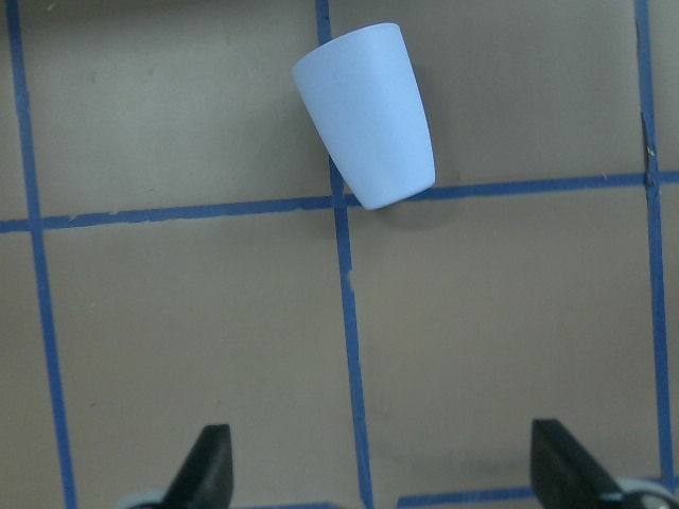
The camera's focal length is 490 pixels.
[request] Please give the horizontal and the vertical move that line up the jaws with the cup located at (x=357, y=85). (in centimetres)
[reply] 0 left; 15 up
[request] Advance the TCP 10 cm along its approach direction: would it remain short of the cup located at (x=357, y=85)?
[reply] Yes
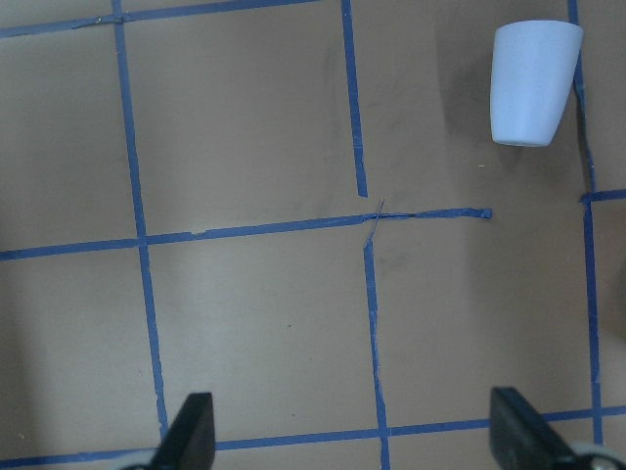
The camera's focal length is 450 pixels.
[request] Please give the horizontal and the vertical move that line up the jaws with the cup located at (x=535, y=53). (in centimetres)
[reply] 19 right; 19 up
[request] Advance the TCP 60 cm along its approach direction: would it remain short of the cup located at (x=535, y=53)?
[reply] No
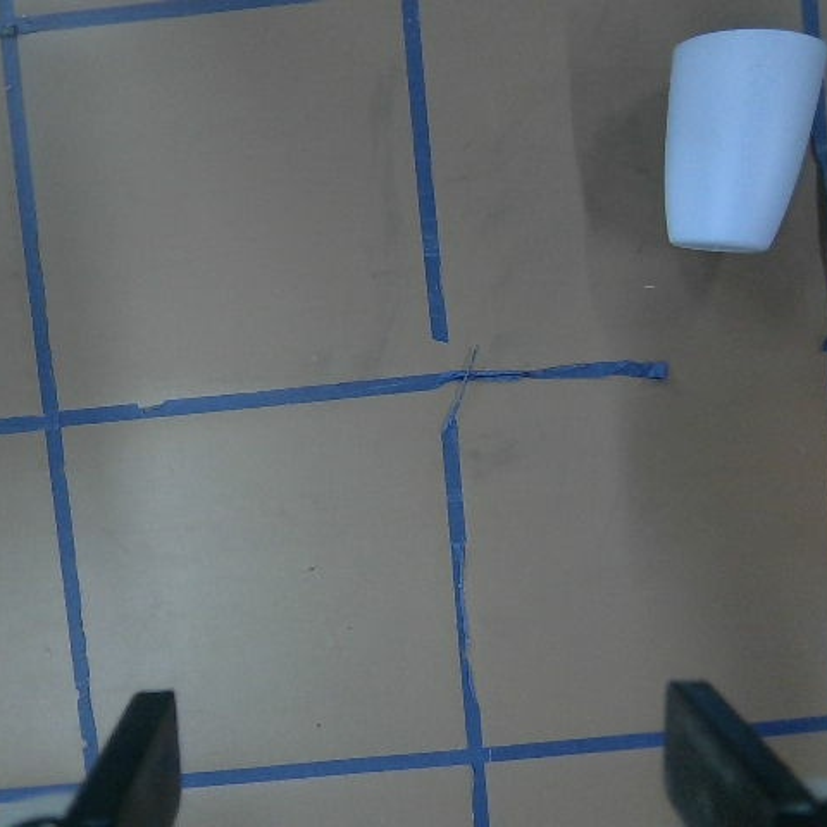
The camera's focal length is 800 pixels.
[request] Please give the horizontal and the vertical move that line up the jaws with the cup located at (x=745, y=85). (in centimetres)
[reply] 19 right; 20 up
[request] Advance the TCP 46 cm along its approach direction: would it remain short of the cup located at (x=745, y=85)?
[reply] No
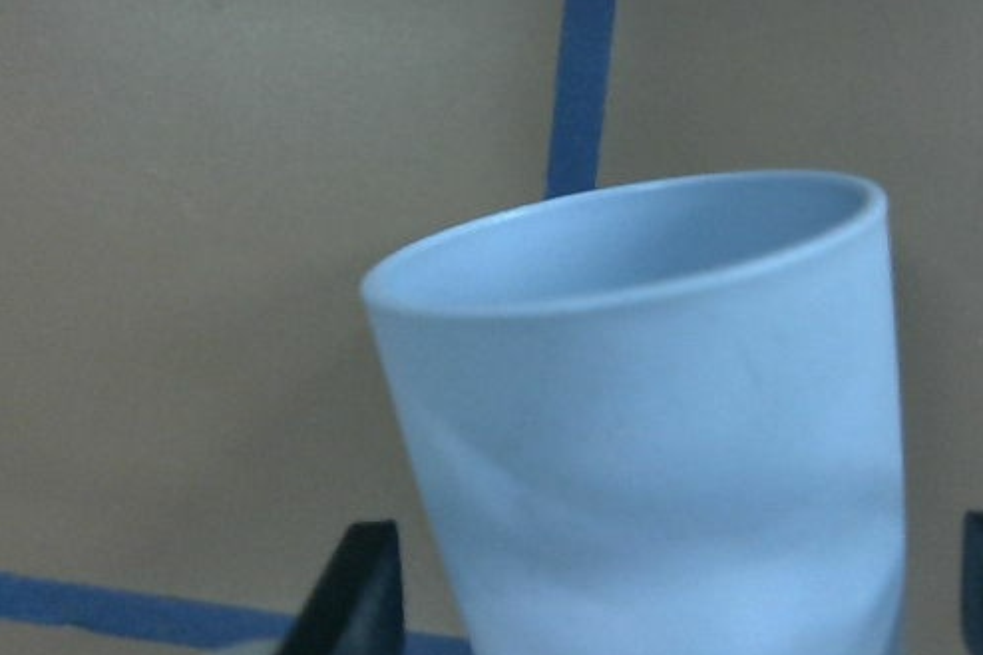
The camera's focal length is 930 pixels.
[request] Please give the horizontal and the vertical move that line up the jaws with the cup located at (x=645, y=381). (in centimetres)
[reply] 1 left; 3 up
